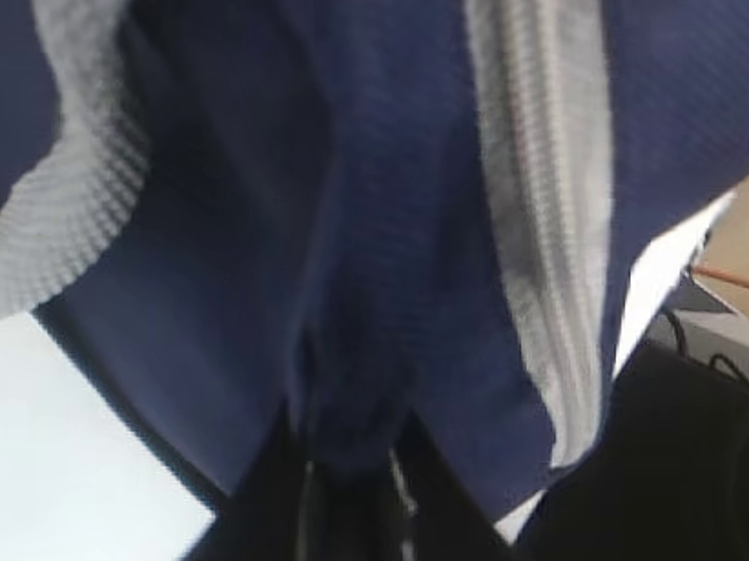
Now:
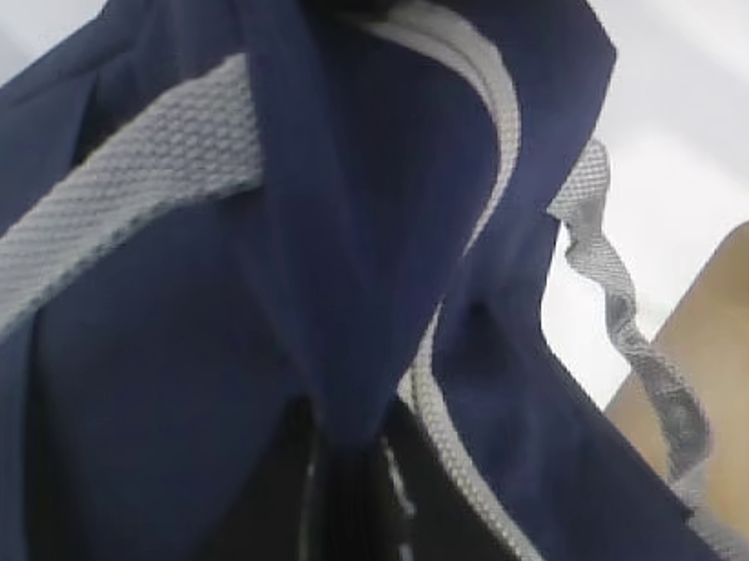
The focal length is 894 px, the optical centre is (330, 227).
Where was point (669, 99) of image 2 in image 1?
out of view
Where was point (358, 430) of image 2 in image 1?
on the gripper
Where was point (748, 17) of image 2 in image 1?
out of view
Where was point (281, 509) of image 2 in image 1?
on the gripper
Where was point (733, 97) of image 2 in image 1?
out of view
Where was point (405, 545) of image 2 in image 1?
on the gripper
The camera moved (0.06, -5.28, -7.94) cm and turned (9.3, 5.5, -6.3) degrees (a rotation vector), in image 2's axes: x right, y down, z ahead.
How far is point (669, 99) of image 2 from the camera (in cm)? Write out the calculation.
Same point in image 1: out of view, so can't triangulate
Depth ~ 49.2 cm
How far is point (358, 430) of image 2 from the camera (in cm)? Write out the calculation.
Same point in image 1: it moves with the camera, so can't triangulate
Depth ~ 10.4 cm
